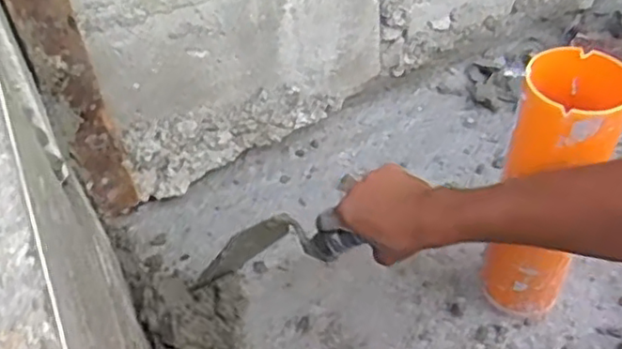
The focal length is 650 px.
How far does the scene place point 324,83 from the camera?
0.87 m

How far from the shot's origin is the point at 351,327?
691mm

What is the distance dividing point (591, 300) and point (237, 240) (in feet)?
1.26

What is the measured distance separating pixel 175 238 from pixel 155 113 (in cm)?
15.2

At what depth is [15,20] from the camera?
1.817ft

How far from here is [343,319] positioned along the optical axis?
0.70 metres

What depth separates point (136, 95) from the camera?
0.75m

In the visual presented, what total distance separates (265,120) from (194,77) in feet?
0.37

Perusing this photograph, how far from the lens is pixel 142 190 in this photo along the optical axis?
31.34 inches

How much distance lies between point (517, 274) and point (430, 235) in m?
0.13

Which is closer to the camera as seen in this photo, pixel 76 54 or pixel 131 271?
pixel 76 54

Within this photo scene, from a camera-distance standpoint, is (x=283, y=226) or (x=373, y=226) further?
(x=283, y=226)

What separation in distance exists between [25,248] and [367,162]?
0.65m

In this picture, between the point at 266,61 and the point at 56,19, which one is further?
the point at 266,61

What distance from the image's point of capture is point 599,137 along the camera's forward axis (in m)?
0.48

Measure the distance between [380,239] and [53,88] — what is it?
334 mm

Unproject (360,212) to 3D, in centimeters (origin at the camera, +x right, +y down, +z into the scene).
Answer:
(4.5, 3.4, 58.4)

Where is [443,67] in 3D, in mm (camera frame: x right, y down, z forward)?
(195, -159, 941)

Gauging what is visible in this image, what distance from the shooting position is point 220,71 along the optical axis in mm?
784

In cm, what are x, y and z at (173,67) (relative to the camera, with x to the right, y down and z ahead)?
(-15.9, -12.5, 75.0)

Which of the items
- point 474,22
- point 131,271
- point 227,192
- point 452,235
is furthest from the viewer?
point 474,22

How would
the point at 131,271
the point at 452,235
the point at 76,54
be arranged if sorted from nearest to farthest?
the point at 452,235 → the point at 76,54 → the point at 131,271

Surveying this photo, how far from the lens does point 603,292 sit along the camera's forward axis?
69.7 cm
